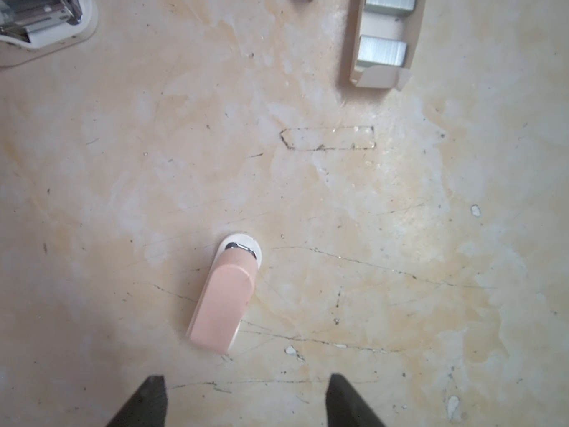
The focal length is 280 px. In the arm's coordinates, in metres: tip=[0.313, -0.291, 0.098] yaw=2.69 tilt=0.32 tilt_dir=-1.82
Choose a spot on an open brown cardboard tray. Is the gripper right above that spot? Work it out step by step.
Open brown cardboard tray: at (379, 79)
Going straight down, the gripper lands at: (253, 292)
Gap right in the image ~ 0.068 m
Gap up in the image ~ 0.116 m
Image right, in the arm's axes = (cos(yaw), sin(yaw)) = (cos(2.69), sin(2.69)) = (-0.900, 0.436)
Image up, in the arm's axes = (-sin(yaw), cos(yaw)) = (-0.436, -0.900)
Move = gap right * image right + gap up * image up = 0.068 * (-0.900, 0.436) + 0.116 * (-0.436, -0.900) = (-0.112, -0.075) m
Target = tip + move = (0.313, -0.291) + (-0.112, -0.075) = (0.201, -0.366) m
Length of the move = sqrt((-0.112)**2 + (-0.075)**2) = 0.135 m
Lined up (within 0.02 m)? 0.135 >= 0.02, so no
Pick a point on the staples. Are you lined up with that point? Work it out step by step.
Staples: at (382, 49)
Going straight down, the gripper lands at: (253, 292)
Gap right in the image ~ 0.073 m
Gap up in the image ~ 0.134 m
Image right, in the arm's axes = (cos(yaw), sin(yaw)) = (cos(2.69), sin(2.69)) = (-0.900, 0.436)
Image up, in the arm's axes = (-sin(yaw), cos(yaw)) = (-0.436, -0.900)
Move = gap right * image right + gap up * image up = 0.073 * (-0.900, 0.436) + 0.134 * (-0.436, -0.900) = (-0.124, -0.089) m
Target = tip + move = (0.313, -0.291) + (-0.124, -0.089) = (0.189, -0.380) m
Length of the move = sqrt((-0.124)**2 + (-0.089)**2) = 0.153 m
Lined up (within 0.02 m)? 0.153 >= 0.02, so no
